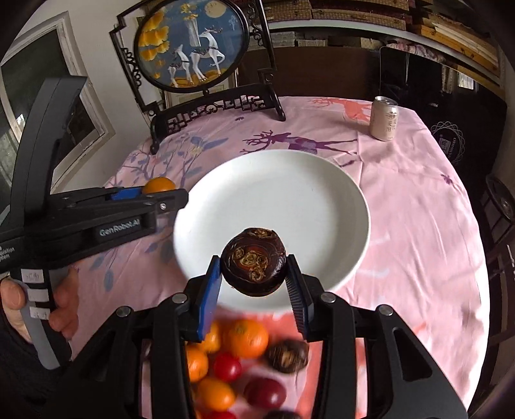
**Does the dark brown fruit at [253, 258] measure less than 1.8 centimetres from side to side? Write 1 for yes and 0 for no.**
0

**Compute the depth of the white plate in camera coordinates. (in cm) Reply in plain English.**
The white plate is at a depth of 28.8 centimetres.

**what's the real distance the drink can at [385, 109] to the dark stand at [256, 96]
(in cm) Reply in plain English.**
In the real scene, the drink can at [385, 109] and the dark stand at [256, 96] are separated by 34.6 centimetres, point to point.

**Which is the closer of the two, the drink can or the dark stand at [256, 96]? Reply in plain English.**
Between the dark stand at [256, 96] and the drink can, the nearer to the camera turns out to be the drink can.

